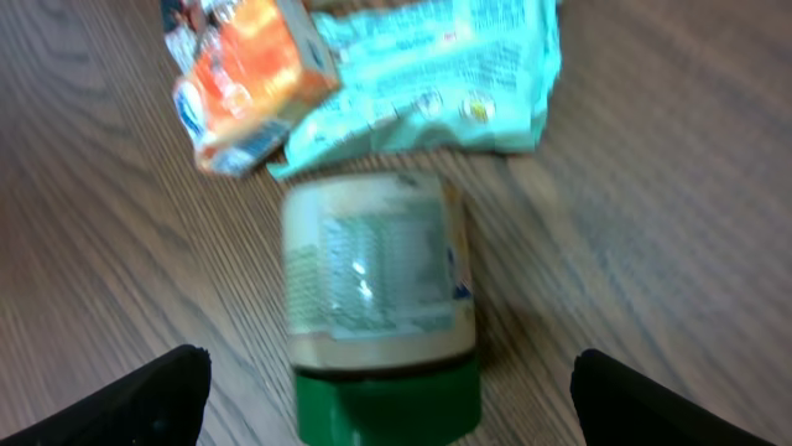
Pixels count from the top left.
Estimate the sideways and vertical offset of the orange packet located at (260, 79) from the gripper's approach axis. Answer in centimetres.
left 5.2 centimetres and up 5.7 centimetres
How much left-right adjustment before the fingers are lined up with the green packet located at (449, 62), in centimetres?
right 2.1 centimetres
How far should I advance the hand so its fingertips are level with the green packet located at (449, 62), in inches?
3.6 inches
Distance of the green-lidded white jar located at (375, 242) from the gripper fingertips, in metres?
0.037 metres
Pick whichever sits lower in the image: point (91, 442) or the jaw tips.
point (91, 442)
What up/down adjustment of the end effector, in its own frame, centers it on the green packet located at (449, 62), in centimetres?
up 6.3 centimetres
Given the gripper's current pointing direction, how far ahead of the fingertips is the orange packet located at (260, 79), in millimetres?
91 millimetres
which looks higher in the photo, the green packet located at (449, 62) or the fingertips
the green packet located at (449, 62)
